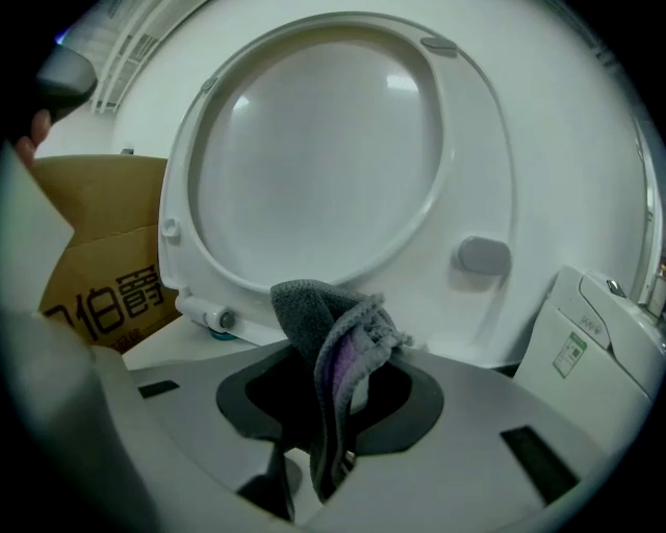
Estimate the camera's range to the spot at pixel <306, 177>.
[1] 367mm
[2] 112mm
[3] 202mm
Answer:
2
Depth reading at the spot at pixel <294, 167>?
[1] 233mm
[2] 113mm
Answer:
2
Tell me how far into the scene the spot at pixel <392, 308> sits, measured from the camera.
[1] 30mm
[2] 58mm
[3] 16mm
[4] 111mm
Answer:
4
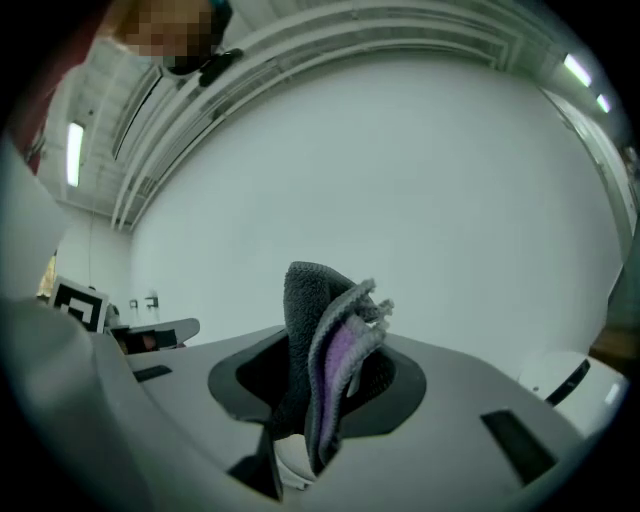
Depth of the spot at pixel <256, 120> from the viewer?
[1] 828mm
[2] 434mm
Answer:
1
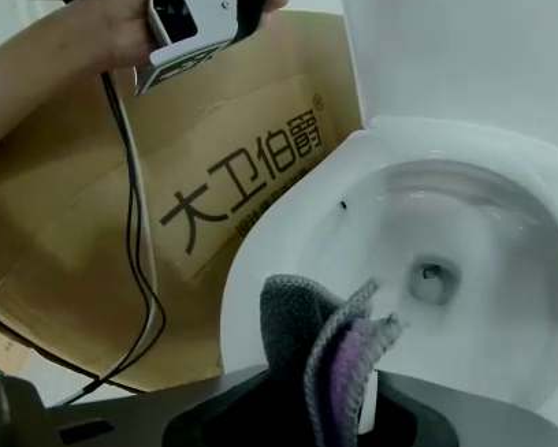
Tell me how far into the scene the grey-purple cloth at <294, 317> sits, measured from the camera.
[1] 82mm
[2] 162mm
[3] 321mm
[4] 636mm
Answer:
1
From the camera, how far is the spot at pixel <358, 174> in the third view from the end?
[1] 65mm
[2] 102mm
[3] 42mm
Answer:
2
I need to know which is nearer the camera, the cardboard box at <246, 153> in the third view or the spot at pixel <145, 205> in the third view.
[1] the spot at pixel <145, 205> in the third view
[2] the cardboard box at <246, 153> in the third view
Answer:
1
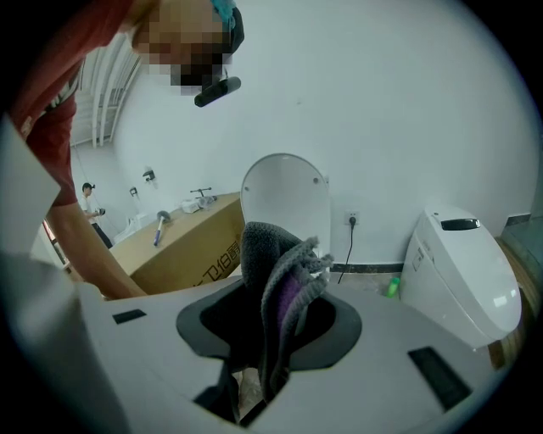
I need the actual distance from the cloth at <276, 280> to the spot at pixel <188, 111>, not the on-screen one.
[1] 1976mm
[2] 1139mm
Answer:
2
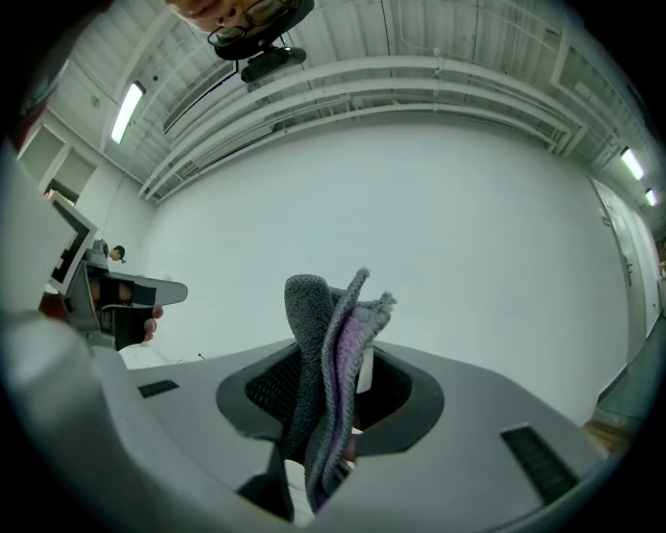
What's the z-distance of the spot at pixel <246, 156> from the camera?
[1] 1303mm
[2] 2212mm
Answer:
1
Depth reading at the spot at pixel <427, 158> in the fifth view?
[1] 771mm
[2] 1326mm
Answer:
1
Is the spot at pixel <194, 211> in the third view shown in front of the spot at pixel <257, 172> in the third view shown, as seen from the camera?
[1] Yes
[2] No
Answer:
1
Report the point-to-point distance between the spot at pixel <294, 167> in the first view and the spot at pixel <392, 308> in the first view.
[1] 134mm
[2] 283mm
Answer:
1
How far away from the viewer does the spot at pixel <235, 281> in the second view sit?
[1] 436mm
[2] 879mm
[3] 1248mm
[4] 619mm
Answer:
4
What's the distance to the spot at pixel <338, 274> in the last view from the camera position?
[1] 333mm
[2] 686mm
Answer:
2
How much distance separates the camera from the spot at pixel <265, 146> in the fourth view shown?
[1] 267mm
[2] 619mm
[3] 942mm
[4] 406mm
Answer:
2
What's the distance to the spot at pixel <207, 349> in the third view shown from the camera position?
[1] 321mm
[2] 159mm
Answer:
1
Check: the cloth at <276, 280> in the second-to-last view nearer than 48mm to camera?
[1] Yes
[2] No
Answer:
2
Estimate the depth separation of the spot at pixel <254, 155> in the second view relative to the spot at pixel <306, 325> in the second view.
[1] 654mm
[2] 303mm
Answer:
1
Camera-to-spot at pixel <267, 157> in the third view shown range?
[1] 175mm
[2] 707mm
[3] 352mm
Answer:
3
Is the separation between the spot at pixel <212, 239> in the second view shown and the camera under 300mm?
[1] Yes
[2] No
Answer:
2
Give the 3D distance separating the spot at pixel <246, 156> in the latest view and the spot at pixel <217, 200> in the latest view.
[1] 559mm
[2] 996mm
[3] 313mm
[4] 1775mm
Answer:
1
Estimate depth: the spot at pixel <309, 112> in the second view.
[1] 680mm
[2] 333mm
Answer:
1
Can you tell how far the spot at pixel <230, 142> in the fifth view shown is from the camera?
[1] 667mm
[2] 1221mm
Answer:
2
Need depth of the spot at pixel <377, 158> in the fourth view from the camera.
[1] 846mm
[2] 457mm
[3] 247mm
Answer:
2
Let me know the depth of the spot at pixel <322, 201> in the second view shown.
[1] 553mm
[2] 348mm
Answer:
1
